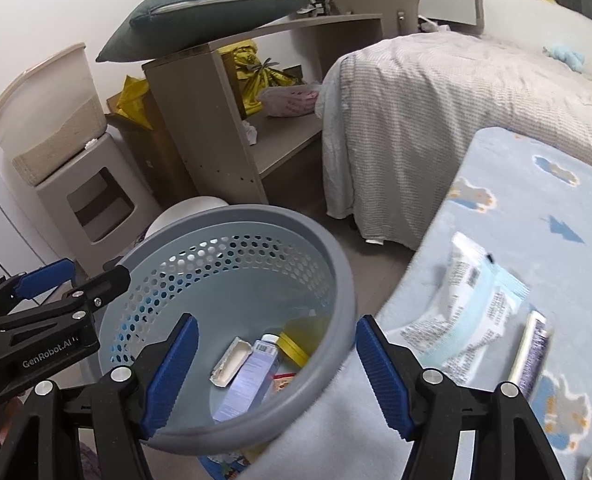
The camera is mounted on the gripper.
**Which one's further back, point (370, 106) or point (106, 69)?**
point (106, 69)

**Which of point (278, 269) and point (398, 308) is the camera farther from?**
point (278, 269)

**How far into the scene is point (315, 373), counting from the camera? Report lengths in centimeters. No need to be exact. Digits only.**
16

